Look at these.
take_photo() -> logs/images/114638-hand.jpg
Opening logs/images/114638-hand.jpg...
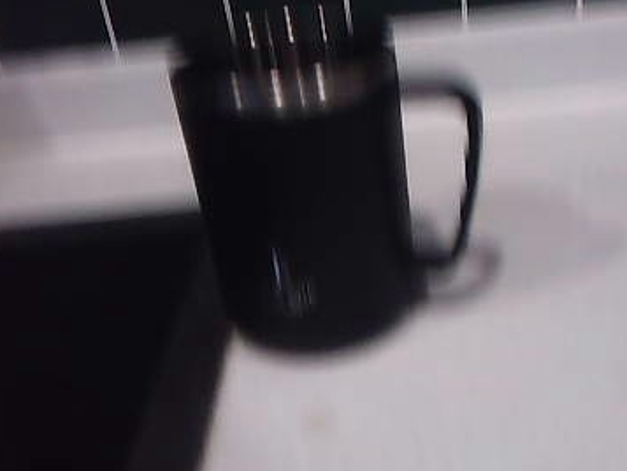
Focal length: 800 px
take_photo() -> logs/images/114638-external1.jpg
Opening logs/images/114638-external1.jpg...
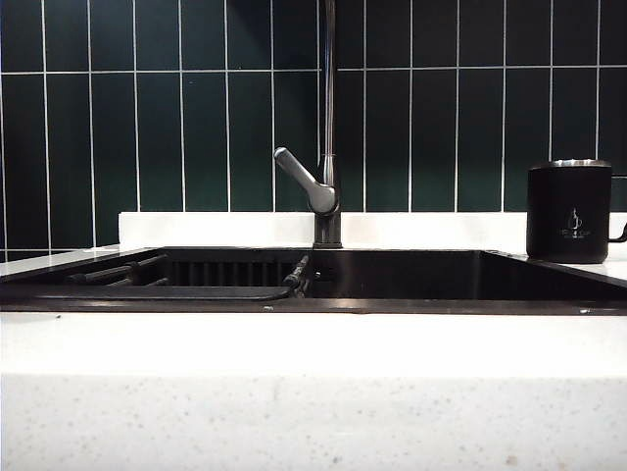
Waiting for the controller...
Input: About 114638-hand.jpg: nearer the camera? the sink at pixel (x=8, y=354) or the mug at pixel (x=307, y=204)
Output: mug
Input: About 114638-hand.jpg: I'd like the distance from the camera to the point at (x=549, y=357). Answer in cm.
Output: 29.6
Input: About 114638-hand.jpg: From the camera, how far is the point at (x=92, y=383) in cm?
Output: 33.0
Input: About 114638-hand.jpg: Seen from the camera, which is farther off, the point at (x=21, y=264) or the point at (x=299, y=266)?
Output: point at (x=21, y=264)
